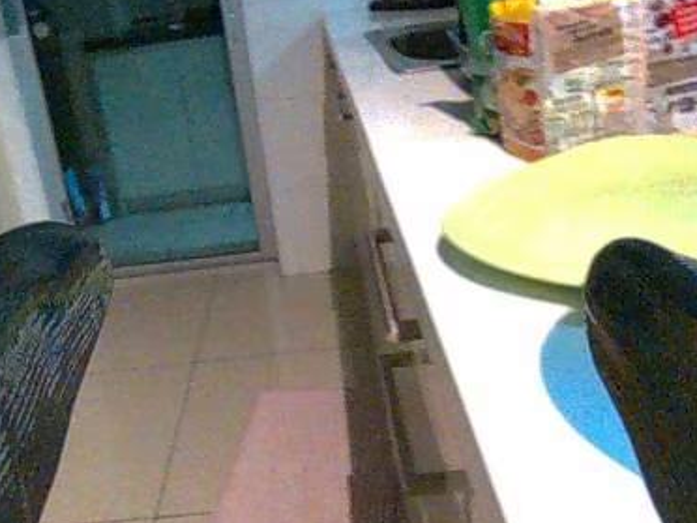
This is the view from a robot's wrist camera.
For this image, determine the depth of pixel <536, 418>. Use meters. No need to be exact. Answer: 0.28 m
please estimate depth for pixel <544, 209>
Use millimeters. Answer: 455 mm
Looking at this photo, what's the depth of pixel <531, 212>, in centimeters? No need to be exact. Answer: 45 cm
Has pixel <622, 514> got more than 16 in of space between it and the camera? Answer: no
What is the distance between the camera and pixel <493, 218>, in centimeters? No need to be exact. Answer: 45 cm
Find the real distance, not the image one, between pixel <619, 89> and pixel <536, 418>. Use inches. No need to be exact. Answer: 13 in
